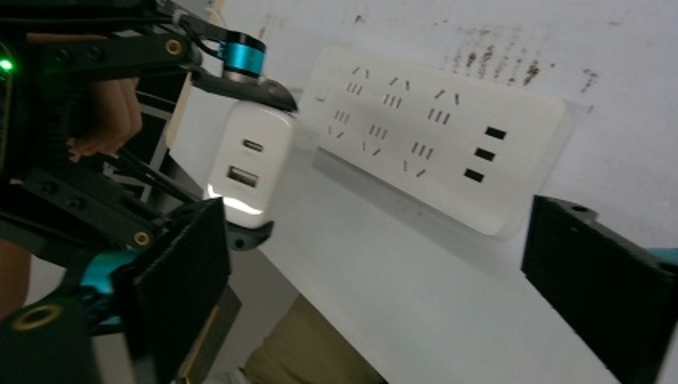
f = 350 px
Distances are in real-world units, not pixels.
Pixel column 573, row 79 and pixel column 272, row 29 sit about 34.5 cm from each other.
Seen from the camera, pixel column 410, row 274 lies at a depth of 25.8 cm.
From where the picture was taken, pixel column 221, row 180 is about 13.3 cm away.
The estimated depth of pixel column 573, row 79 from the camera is 21.1 cm.
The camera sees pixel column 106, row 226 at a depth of 13.1 cm.
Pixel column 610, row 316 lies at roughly 6.9 cm from the camera.
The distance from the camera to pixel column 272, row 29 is 43.4 cm.
